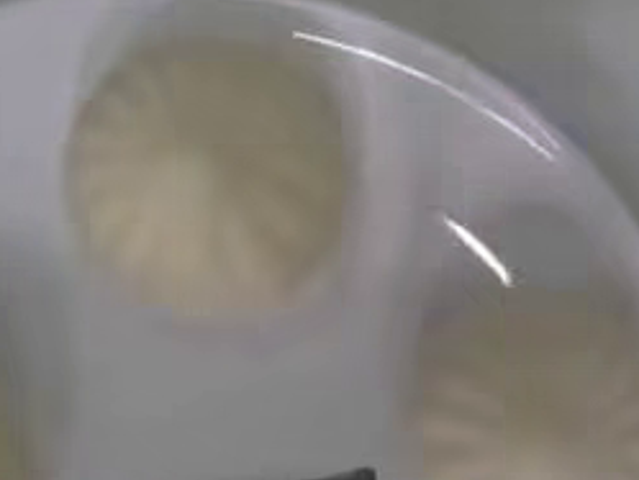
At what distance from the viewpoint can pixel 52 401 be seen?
27.7 centimetres

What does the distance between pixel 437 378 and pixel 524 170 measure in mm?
74

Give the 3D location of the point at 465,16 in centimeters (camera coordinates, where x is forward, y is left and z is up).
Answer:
(30.0, -5.1, 7.8)

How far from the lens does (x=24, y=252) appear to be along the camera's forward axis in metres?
0.28

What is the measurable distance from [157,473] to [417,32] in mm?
167

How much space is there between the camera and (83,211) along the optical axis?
0.28 m

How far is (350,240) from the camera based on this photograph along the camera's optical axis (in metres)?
0.28

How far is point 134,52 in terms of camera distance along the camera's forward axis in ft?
0.93

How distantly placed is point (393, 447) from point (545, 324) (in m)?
0.06

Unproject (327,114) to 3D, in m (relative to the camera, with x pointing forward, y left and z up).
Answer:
(0.282, -0.004, 0.040)

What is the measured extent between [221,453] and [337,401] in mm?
38

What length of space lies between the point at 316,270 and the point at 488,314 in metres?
0.06

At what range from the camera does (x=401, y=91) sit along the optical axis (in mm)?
279

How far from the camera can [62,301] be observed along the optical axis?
0.28m

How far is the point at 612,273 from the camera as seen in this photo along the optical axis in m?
0.27

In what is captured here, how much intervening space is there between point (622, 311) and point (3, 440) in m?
0.19

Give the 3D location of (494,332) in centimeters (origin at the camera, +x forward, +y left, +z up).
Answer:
(27.3, -5.7, -3.0)

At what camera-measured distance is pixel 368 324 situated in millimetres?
277
